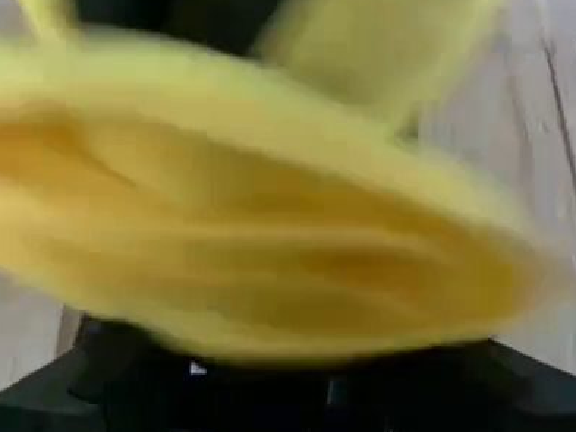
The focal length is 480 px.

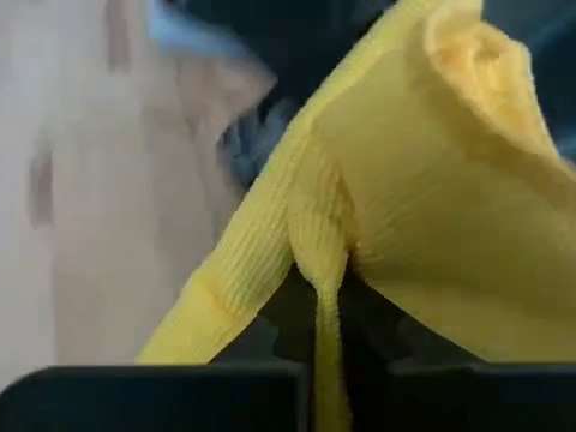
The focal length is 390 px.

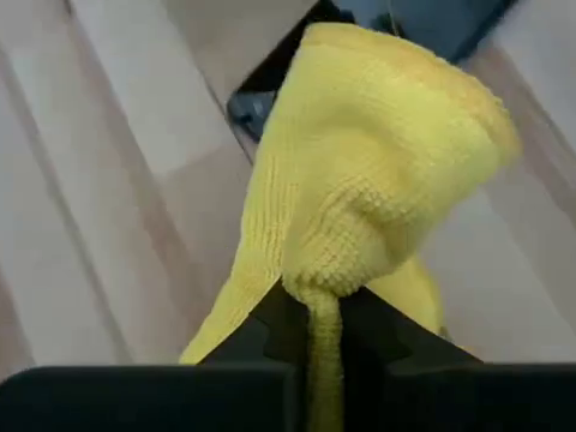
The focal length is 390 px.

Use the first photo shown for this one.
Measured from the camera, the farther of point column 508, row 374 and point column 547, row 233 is point column 547, row 233.
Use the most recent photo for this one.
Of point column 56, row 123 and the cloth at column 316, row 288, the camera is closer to the cloth at column 316, row 288.
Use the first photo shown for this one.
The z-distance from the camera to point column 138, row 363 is 0.067 m.
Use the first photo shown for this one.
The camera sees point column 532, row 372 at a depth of 0.069 m.
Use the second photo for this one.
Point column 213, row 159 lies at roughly 0.209 m from the camera.
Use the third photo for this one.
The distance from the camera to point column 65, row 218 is 0.189 m.
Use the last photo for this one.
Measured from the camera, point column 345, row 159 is 0.089 m away.
